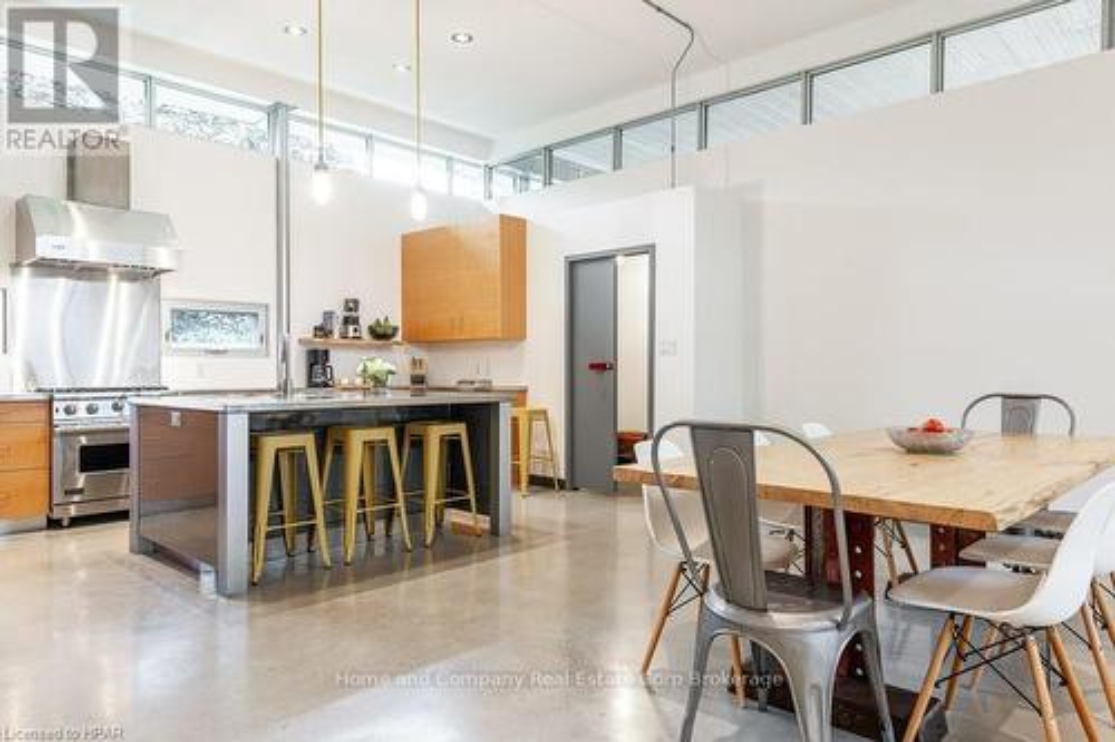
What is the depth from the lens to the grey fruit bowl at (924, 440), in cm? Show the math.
Opposite edges: (889, 436), (970, 438)
Physical span across the line of sight ≈ 29.6 cm
Span in the image = √((970 − 889)² + (438 − 436)²) = 81 px
Focal length ≈ 750 px
Depth = focal length × physical span / span in the image = 750 × 29.6 / 81 = 274.1 cm
